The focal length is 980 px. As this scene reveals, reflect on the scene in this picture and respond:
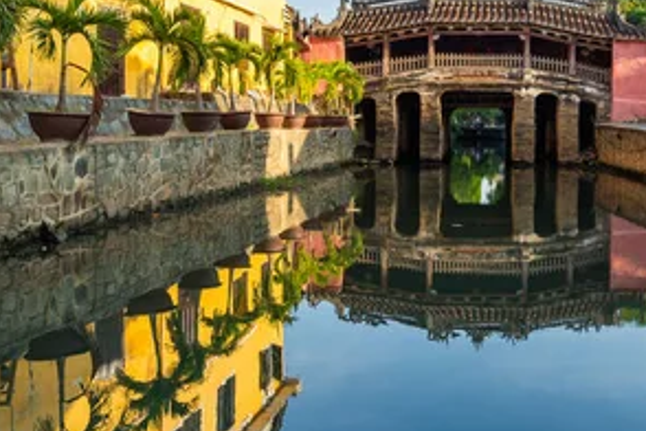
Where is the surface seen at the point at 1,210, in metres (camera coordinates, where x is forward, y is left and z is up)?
(10.01, 3.08, 0.05)

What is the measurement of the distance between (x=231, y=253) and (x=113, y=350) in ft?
14.1

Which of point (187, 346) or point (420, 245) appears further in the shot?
point (420, 245)

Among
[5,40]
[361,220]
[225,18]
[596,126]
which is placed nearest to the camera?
[5,40]

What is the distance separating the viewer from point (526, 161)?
31.2 m

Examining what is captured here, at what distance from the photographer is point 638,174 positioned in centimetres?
2433

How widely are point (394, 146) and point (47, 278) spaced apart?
23.2 metres

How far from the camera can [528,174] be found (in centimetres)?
2785

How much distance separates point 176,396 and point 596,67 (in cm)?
2881

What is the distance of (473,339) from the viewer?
299 inches

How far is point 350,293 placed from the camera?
9501mm

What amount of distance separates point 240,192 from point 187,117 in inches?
95.1

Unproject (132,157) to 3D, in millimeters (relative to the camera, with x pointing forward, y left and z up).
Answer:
(13205, 2437, 757)

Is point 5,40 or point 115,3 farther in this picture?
point 115,3

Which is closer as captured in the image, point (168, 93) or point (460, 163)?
point (168, 93)

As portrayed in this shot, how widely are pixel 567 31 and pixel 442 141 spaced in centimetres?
541

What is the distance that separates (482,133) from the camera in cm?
5965

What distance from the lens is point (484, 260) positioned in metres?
11.9

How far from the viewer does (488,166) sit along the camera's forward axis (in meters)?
34.7

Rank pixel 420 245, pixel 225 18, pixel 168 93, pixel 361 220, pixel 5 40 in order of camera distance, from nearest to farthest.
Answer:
pixel 5 40 → pixel 420 245 → pixel 361 220 → pixel 168 93 → pixel 225 18

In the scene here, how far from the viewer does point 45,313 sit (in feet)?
25.2

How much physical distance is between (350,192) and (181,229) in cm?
813

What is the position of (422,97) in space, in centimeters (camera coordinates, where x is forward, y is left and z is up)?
(3102, -317, 373)
